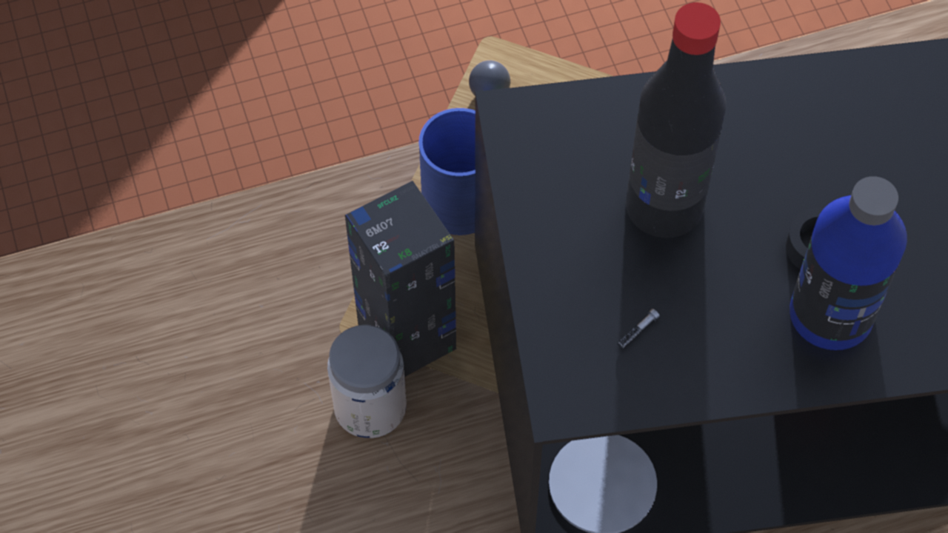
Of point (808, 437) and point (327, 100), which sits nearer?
point (808, 437)

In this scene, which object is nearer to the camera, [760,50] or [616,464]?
[616,464]

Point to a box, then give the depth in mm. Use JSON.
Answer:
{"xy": [404, 274], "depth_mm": 1419}

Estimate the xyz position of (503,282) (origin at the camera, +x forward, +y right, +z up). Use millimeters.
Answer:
(1377, 22, -12)

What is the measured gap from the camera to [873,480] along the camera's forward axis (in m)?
1.521

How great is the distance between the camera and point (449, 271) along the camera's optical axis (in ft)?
4.784

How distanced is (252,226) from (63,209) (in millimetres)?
905

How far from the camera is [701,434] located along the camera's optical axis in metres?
1.542

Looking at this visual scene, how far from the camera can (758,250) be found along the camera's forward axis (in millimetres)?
1354

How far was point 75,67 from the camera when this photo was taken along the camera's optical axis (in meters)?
2.595

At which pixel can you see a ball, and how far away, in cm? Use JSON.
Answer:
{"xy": [489, 76], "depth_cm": 168.5}

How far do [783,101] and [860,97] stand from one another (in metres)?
0.062

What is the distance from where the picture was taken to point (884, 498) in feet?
4.965

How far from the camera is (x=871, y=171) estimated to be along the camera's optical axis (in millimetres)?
1388

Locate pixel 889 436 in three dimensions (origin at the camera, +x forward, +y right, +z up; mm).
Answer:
(1541, 357, -146)

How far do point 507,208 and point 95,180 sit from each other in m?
1.260

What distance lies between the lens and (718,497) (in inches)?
59.59

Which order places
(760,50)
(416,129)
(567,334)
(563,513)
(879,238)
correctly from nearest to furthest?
(879,238) → (567,334) → (563,513) → (760,50) → (416,129)

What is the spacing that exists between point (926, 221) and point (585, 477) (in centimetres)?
36.2
